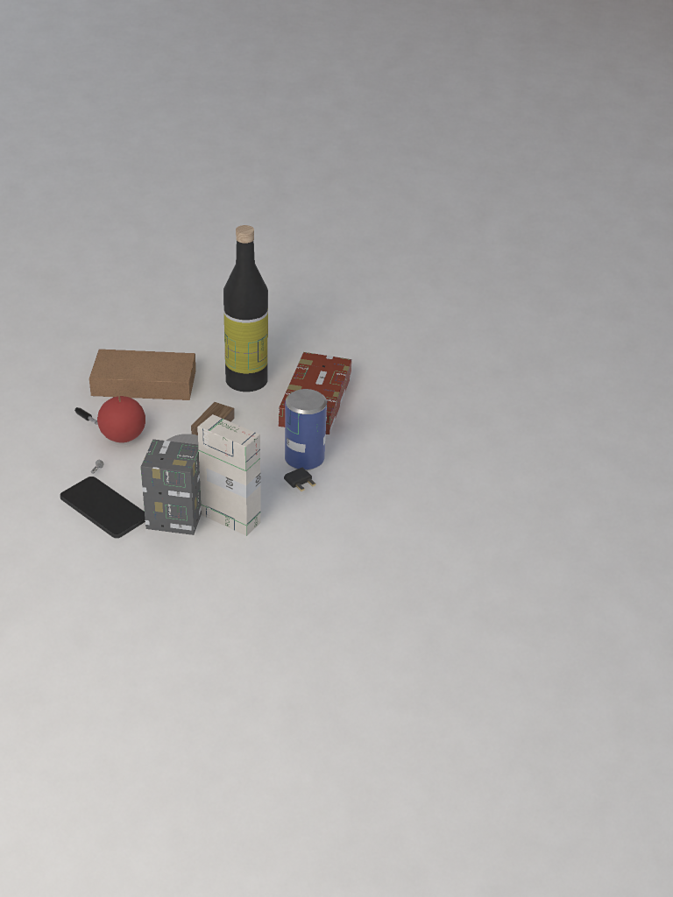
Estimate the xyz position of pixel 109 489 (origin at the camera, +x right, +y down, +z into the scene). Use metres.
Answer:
(-0.357, 0.064, 1.815)

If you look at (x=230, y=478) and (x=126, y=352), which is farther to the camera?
(x=126, y=352)

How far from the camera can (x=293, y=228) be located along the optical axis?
8.331 ft

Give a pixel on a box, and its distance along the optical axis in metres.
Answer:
(230, 474), 1.697 metres

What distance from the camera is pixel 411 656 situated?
157.8 cm

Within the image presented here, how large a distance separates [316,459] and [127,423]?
1.030 ft

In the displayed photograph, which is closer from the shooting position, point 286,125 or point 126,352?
point 126,352

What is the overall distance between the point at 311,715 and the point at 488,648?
0.893 feet

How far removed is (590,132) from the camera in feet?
9.90

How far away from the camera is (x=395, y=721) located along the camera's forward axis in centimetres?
149.0

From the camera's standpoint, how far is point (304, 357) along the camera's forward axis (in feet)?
6.79

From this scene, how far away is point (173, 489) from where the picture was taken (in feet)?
5.57

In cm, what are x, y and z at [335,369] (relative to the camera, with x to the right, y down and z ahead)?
(-0.2, -14.1, 204.5)

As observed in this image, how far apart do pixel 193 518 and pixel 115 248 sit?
0.92 meters

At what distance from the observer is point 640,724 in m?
1.50

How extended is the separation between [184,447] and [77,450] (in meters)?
0.27

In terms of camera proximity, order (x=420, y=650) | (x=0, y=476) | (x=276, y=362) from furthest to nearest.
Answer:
1. (x=276, y=362)
2. (x=0, y=476)
3. (x=420, y=650)

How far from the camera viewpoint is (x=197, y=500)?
1747 mm
